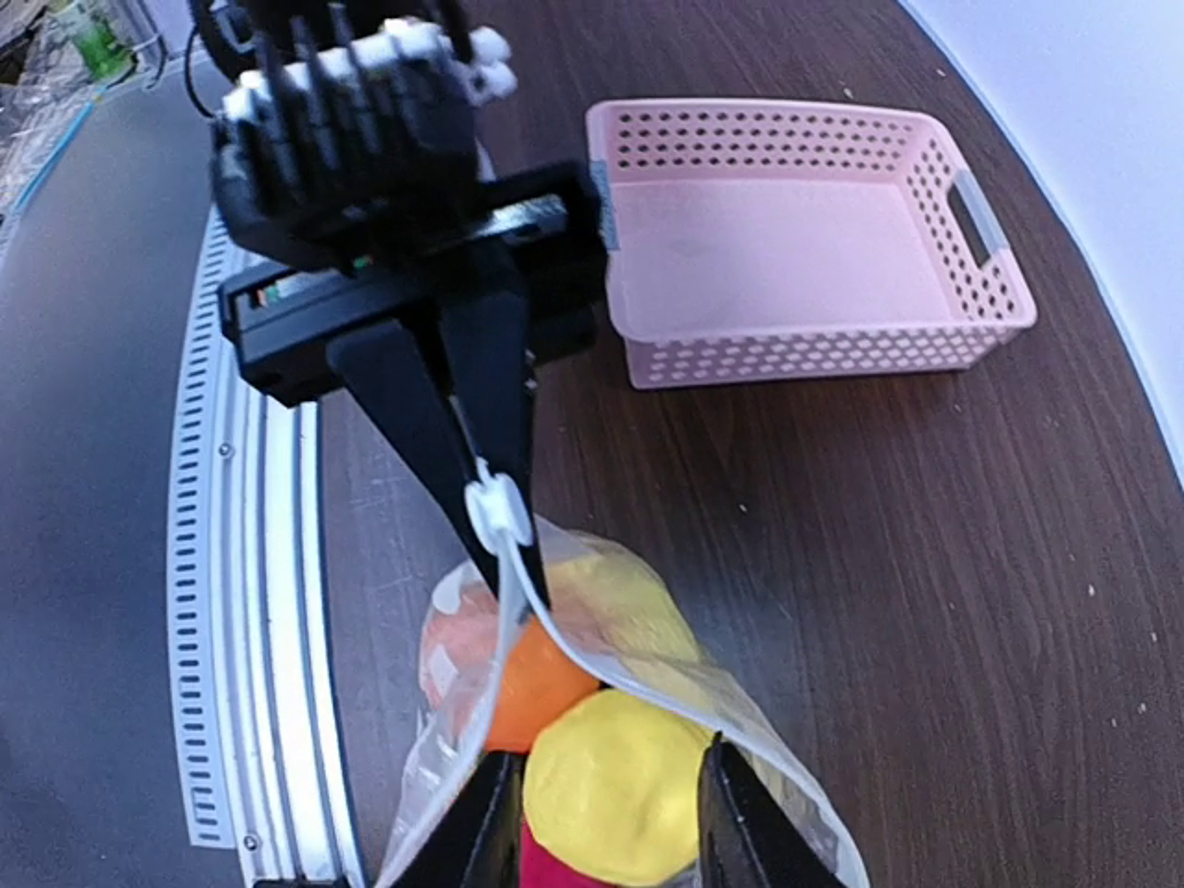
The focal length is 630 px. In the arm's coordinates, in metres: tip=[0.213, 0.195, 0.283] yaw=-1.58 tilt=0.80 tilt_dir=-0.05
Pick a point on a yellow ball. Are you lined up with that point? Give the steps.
Yellow ball: pixel (611, 794)
Spot straight below the gripper: (599, 730)
Gap right in the picture: about 0.003 m
Gap up in the picture: about -0.021 m
Picture right, in the arm's axes = (cos(yaw), sin(yaw)) = (cos(-1.58), sin(-1.58)) = (-0.009, -1.000)
Picture up, in the arm's axes = (-sin(yaw), cos(yaw)) = (1.000, -0.009)
Move = gap right * picture right + gap up * picture up = 0.003 * (-0.009, -1.000) + (-0.021) * (1.000, -0.009) = (-0.021, -0.003) m
New position = tip + move = (0.213, 0.195) + (-0.021, -0.003) = (0.192, 0.192) m
Length of the move = sqrt((-0.021)^2 + (-0.003)^2) = 0.021 m
Lined up (within 0.02 m)? 0.021 >= 0.02, so no
